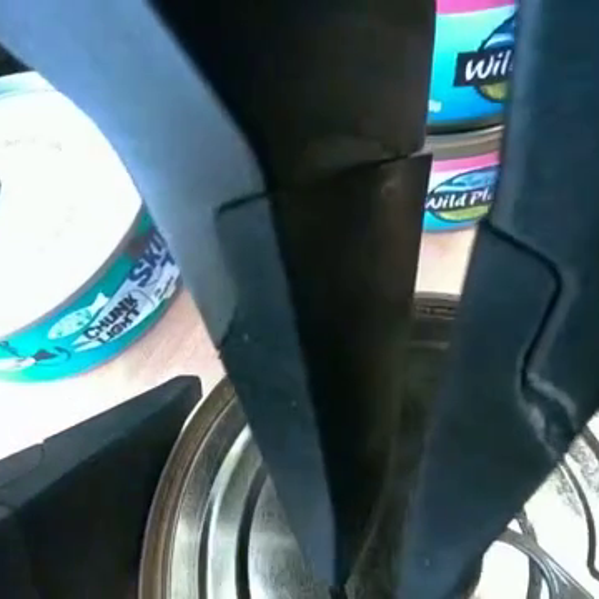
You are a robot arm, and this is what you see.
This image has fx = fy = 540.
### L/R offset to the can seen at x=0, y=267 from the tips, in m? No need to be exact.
Left: 0.10 metres

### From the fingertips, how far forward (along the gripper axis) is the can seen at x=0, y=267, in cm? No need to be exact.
~3 centimetres

